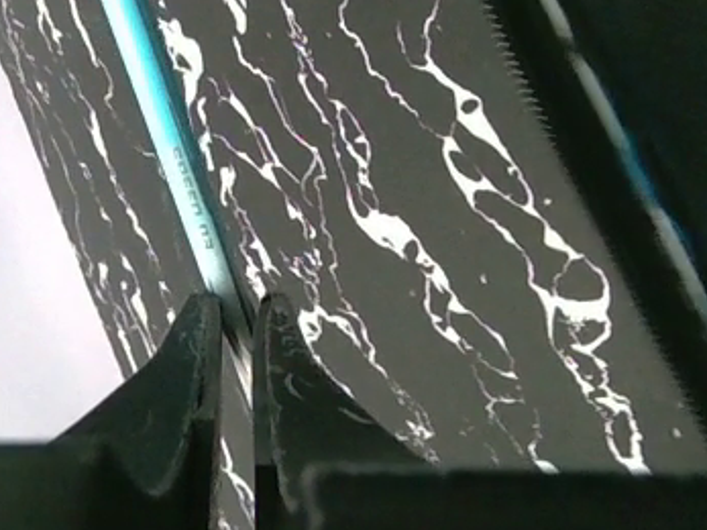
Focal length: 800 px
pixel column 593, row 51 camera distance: 0.21 metres.
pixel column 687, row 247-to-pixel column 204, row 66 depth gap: 0.13 metres.
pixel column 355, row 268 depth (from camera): 0.32 metres.
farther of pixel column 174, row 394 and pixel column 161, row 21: Pixel column 161, row 21.
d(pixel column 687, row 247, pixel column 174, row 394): 0.16 metres.
